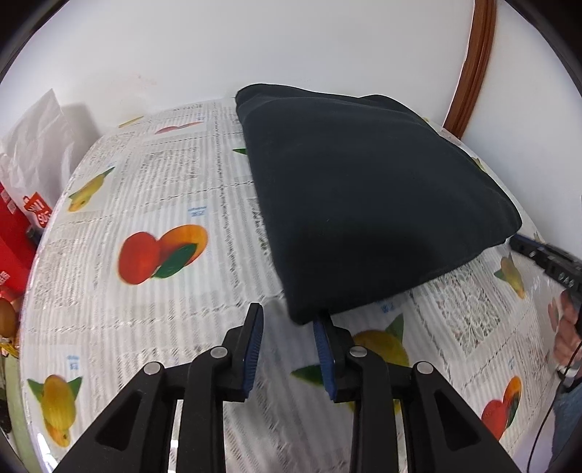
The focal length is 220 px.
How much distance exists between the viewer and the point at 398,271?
12.6 centimetres

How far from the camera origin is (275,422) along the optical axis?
9.6 centimetres

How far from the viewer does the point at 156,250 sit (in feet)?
0.517

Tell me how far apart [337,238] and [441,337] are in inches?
4.44

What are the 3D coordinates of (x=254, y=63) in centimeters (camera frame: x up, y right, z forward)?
(37.2, -6.5, 32.4)

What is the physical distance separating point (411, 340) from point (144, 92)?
1.825ft

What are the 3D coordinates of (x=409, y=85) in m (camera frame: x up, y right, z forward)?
(0.420, 0.309, 0.386)

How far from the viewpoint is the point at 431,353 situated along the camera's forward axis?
12.5cm

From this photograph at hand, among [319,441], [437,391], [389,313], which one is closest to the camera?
[437,391]

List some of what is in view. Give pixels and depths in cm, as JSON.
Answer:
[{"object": "fruit-print cloth", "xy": [153, 204], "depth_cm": 18.8}, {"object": "folded black garment", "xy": [364, 204], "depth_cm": 14.5}]

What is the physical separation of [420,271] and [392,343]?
0.051 m

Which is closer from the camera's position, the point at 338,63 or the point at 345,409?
the point at 345,409

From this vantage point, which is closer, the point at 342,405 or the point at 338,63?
the point at 342,405

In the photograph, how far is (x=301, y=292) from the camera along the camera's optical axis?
11.7 centimetres

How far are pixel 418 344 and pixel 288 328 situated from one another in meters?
0.094

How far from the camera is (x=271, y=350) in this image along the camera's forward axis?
12.2 centimetres

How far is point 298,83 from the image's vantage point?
36.6cm

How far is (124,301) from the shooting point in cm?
13.0
